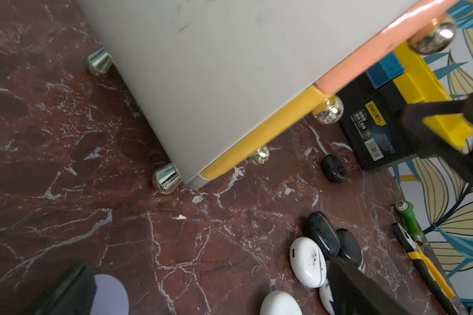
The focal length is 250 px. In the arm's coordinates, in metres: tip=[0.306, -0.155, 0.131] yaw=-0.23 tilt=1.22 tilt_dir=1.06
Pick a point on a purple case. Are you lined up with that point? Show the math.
Purple case: pixel (110, 307)
Going straight down, the gripper lands at: (123, 294)
Gap right in the image ~ -0.007 m
Gap up in the image ~ -0.007 m
Image right, in the arm's axes = (cos(yaw), sin(yaw)) = (cos(-0.23), sin(-0.23)) = (0.974, -0.228)
Image up, in the arm's axes = (-sin(yaw), cos(yaw)) = (0.228, 0.974)
Move = gap right * image right + gap up * image up = -0.007 * (0.974, -0.228) + (-0.007) * (0.228, 0.974) = (-0.008, -0.005) m
New position = tip + move = (0.306, -0.155) + (-0.008, -0.005) = (0.298, -0.160) m
Length of the move = sqrt((-0.008)**2 + (-0.005)**2) = 0.009 m
Lined up (within 0.02 m)? 0.009 < 0.02, so yes
